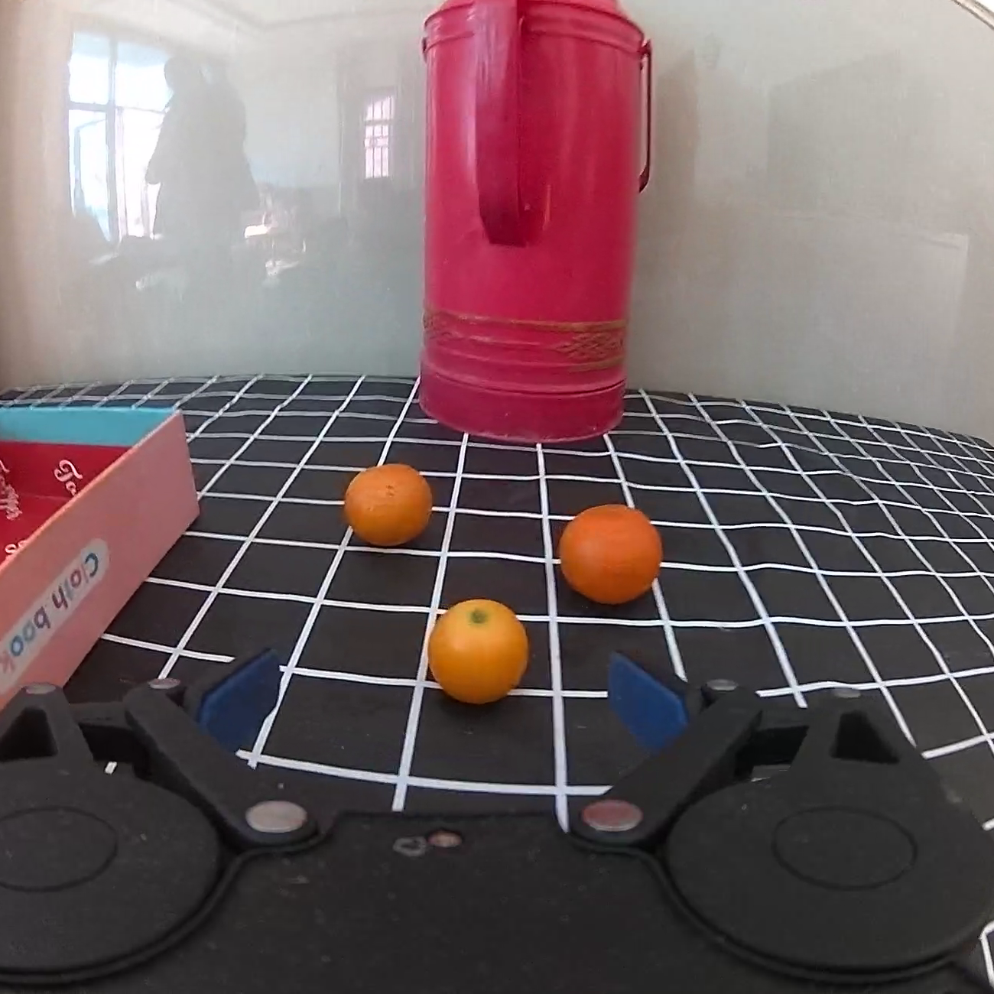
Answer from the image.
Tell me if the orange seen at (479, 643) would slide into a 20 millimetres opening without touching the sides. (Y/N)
N.
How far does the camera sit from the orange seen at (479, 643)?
Around 164 millimetres.
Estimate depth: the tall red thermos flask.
Around 261 millimetres.
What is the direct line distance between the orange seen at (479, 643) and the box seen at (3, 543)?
Around 262 millimetres.
